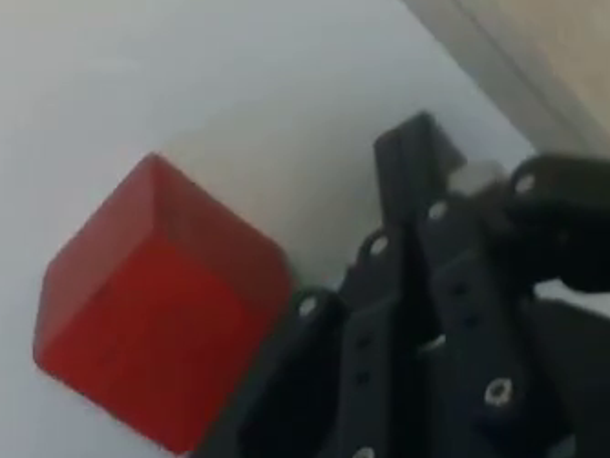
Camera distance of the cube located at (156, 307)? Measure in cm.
Approx. 26.7cm.
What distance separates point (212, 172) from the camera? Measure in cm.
Approx. 31.1cm.
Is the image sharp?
No, the image is soft and somewhat blurry.
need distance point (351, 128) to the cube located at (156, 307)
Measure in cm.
Approx. 8.0cm.
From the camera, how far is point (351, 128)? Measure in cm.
Approx. 30.9cm.
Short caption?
Red cube beside a black gripper
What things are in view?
Red cube, black gripper, white surface
